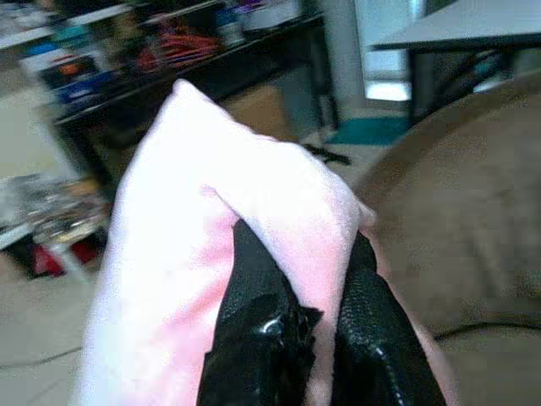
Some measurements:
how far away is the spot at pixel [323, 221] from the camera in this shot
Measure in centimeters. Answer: about 6.4 centimeters
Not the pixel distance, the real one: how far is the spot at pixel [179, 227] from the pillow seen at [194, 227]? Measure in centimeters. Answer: about 0.8 centimeters
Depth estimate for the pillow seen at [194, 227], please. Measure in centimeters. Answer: about 11.4 centimeters
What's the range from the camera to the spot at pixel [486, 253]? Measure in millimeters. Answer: about 488 millimeters
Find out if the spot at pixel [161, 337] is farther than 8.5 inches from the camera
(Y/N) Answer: N
